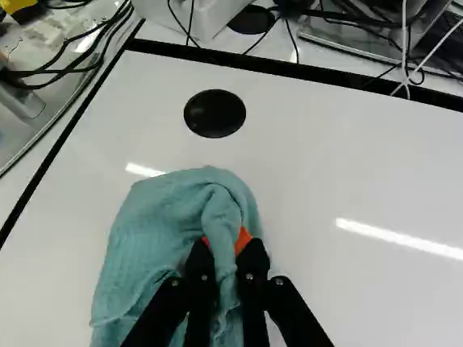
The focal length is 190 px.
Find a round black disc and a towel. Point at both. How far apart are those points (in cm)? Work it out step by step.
Round black disc: at (214, 112), depth: about 27.7 cm
Towel: at (174, 208), depth: about 19.6 cm
Difference in the image plane: about 14.0 cm
Depth difference = 27.7 - 19.6 = 8.1 cm
Straight-line distance = sqrt(difference in the image plane^2 + depth difference^2) = sqrt(14.0^2 + 8.1^2) = 16.2 cm
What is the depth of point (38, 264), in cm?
20.8
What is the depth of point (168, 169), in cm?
24.8
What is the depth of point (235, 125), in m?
0.269
